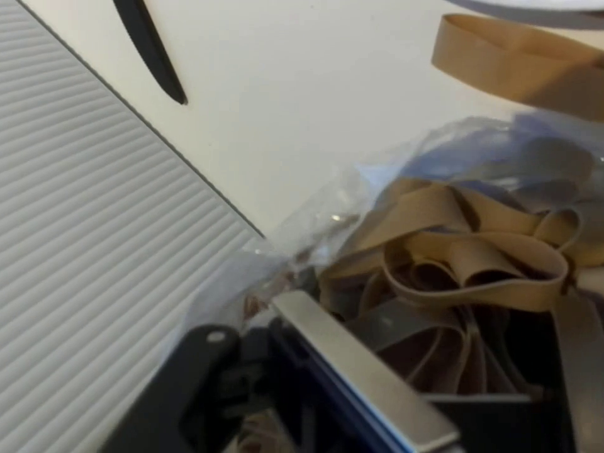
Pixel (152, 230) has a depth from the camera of 23.3 cm.
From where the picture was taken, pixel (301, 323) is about 10.9 cm away.
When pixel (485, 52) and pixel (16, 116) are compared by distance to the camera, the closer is pixel (485, 52).
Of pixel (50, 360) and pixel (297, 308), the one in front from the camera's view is pixel (297, 308).
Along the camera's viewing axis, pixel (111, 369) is 19.3 cm out.
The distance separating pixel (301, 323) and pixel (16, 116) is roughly 20.4 cm.
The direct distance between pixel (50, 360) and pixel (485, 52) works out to 19.0 cm.
